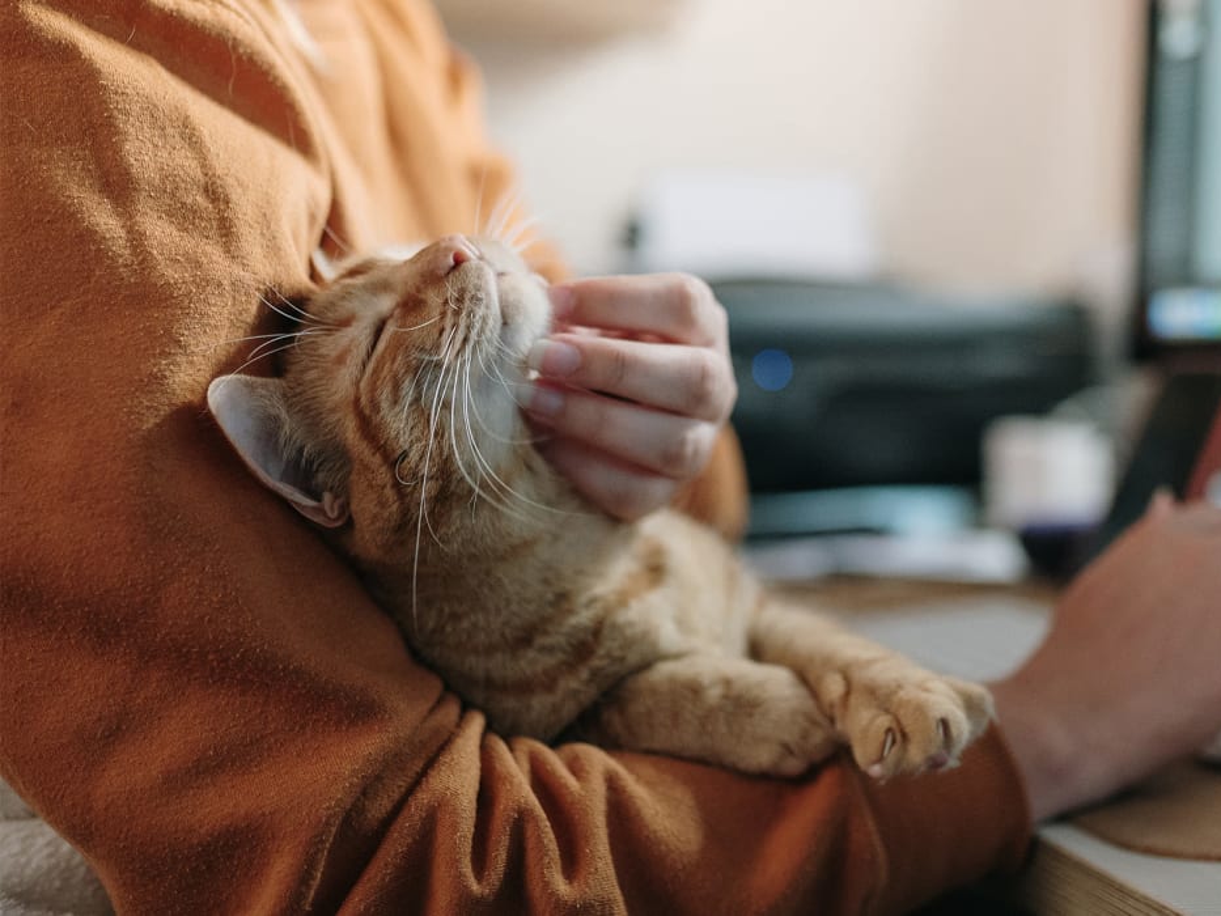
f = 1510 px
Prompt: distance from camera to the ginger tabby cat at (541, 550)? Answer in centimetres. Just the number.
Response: 57.6

